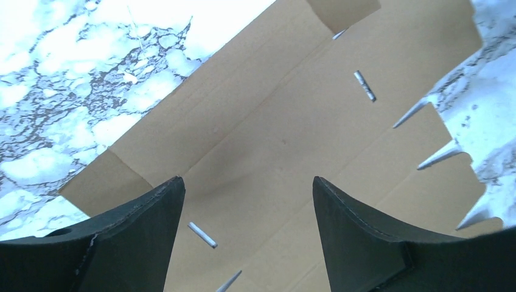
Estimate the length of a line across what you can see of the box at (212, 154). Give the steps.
Physical size ≈ 30.0 cm
Edges: (86, 167), (446, 130)
Apparent size = √((446 − 86)² + (167 − 130)²) = 362 px
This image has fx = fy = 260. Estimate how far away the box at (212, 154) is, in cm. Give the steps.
Distance from the camera = focal length × physical size ÷ apparent size = 260 × 30.0 ÷ 362 = 21.5 cm
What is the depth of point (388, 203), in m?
0.243
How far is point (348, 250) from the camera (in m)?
0.090
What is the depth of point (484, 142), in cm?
25.6
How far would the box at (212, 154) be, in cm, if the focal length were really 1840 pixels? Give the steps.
Distance from the camera = focal length × physical size ÷ apparent size = 1840 × 30.0 ÷ 362 = 152.5 cm
